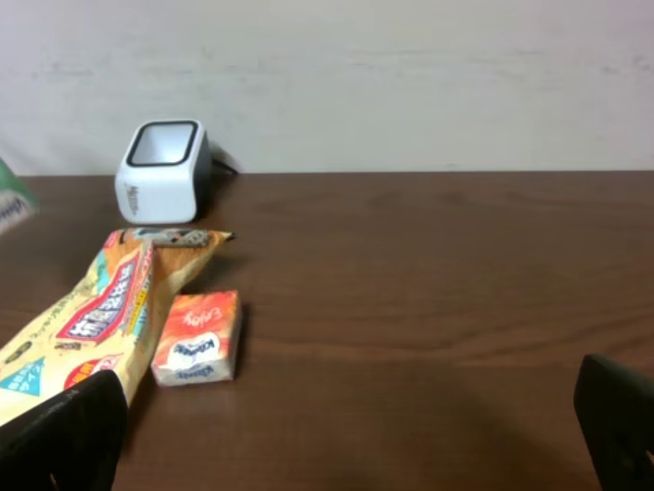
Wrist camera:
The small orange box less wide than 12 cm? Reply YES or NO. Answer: YES
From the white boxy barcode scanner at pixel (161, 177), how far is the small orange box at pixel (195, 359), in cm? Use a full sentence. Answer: The actual distance between the white boxy barcode scanner at pixel (161, 177) and the small orange box at pixel (195, 359) is close to 25.5 cm.
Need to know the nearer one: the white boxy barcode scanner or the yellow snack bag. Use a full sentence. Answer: Between the white boxy barcode scanner and the yellow snack bag, the lens is nearest to the yellow snack bag.
